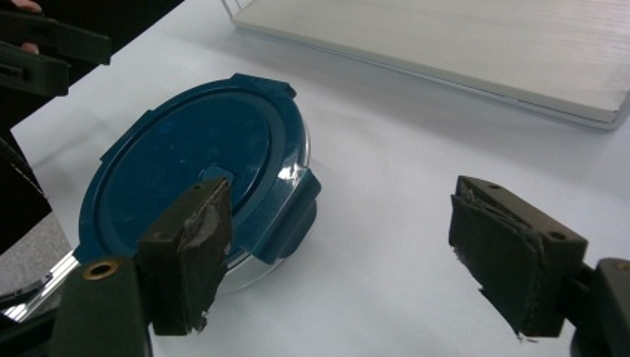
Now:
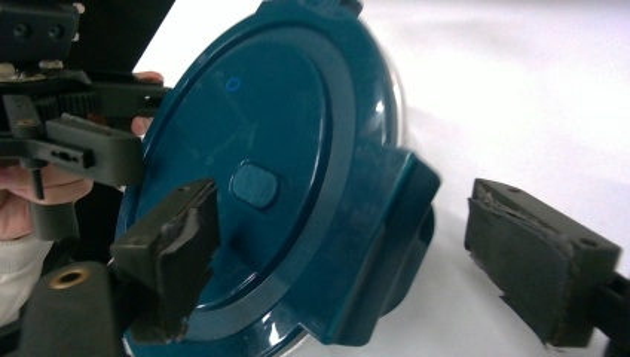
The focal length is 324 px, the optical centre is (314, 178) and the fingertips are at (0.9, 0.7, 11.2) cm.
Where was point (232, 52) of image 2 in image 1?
[201, 100]
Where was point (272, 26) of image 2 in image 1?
[236, 90]
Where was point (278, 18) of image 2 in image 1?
[242, 87]
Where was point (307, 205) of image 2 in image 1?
[251, 188]
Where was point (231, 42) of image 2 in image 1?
[203, 93]
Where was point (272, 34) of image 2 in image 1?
[234, 95]
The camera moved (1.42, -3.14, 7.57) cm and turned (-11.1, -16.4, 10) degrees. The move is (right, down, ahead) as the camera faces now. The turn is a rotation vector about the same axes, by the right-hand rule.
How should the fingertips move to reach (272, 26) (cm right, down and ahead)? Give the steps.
Same point in image 1: (236, 90)
Lens distortion: small
Without the rotation = (236, 90) rotated by (11.1, 16.4, -10) degrees = (308, 30)
Shift in x = 308 - 272 = 36 px
Pixels from centre = 308 - 314 = -6 px
Depth = (focal length * move right - pixels from centre * move ahead) / shift = (324 * 1.42 - (-6) * 7.57) / 36 = (460.08 - (-45.42)) / 36 = 505.5 / 36 = 14.0 cm
Right of the camera = (x - centre x) * depth / focal length = (272 - 314) * 14.0 / 324 = -1.8 cm
Down from the camera = (y - centre y) * depth / focal length = (26 - 178) * 14.0 / 324 = -6.6 cm
Offset = (right, down, depth) - fingertips = (-1.8, -6.6, 14.0) - (0.9, 0.7, 11.2) = (-2.7, -7.3, 2.8) cm
Would the fingertips close on that exact spot? no
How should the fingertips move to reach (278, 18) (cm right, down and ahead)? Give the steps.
Same point in image 1: (242, 87)
Lens distortion: small
Without the rotation = (242, 87) rotated by (11.1, 16.4, -10) degrees = (313, 25)
Shift in x = 313 - 278 = 35 px
Pixels from centre = 313 - 314 = -1 px
Depth = (focal length * move right - pixels from centre * move ahead) / shift = (324 * 1.42 - (-1) * 7.57) / 35 = (460.08 - (-7.57)) / 35 = 467.65 / 35 = 13.4 cm
Right of the camera = (x - centre x) * depth / focal length = (278 - 314) * 13.4 / 324 = -1.5 cm
Down from the camera = (y - centre y) * depth / focal length = (18 - 178) * 13.4 / 324 = -6.6 cm
Offset = (right, down, depth) - fingertips = (-1.5, -6.6, 13.4) - (0.9, 0.7, 11.2) = (-2.4, -7.3, 2.2) cm
Would the fingertips close on that exact spot? no
